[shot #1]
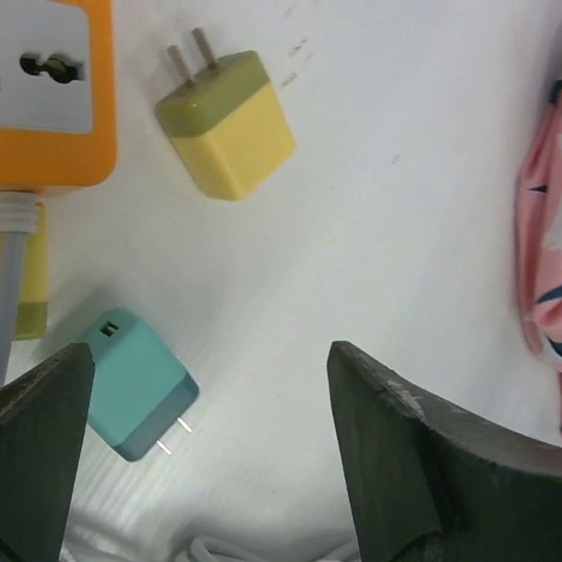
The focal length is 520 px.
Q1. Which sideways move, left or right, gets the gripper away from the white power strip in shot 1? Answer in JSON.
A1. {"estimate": "right"}

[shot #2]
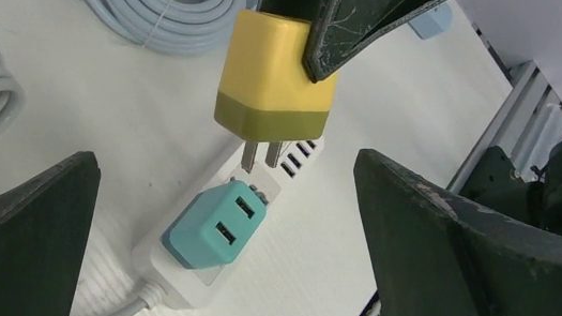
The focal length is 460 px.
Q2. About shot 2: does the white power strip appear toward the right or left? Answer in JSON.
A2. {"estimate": "left"}

